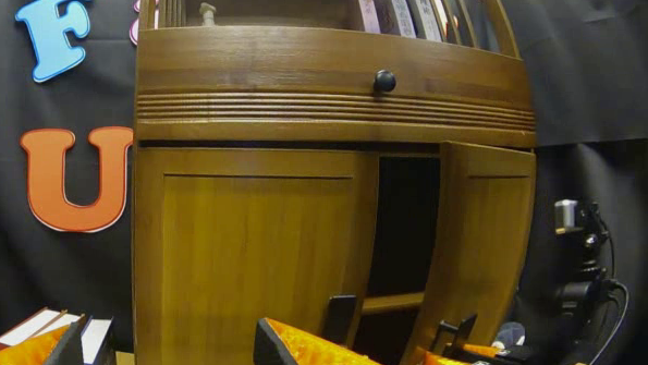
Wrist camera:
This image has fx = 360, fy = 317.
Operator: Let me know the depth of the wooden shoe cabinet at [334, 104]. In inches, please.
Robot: I'd estimate 14.8 inches.
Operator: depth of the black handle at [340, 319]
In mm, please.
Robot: It's about 388 millimeters away.
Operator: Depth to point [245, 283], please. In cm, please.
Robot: Looks like 36.9 centimeters.
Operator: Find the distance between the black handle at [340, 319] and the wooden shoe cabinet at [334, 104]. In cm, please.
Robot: ~27.6 centimeters
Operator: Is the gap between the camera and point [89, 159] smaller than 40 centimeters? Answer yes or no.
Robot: no
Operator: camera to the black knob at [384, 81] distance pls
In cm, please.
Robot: Its depth is about 37.9 centimeters.
